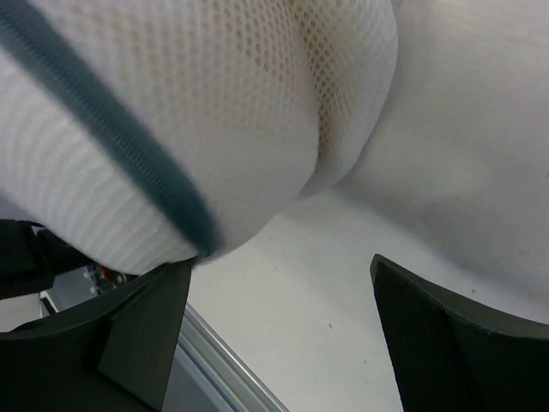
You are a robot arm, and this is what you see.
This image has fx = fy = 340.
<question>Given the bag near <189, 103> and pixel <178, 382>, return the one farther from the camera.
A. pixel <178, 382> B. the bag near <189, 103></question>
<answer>A</answer>
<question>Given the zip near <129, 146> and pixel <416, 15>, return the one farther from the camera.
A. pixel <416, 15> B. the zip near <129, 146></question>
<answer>A</answer>
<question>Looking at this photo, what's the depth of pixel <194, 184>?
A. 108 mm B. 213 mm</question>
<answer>A</answer>
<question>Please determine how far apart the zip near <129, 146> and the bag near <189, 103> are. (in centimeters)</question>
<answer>2.0 cm</answer>
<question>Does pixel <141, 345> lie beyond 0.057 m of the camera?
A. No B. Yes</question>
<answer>B</answer>
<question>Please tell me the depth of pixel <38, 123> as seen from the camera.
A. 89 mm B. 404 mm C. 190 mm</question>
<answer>A</answer>
